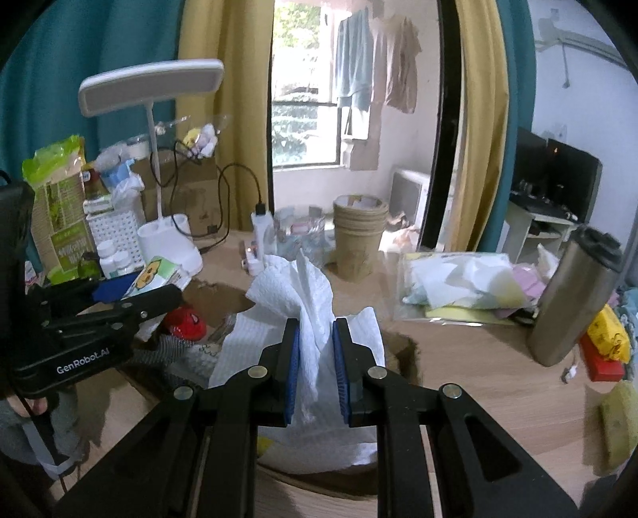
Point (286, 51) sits 152 cm from the camera.
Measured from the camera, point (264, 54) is 36 cm away.
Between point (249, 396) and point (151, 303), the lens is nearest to point (249, 396).
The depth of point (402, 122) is 205 cm.
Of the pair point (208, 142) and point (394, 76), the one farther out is point (394, 76).
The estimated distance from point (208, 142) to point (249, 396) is 44 cm.
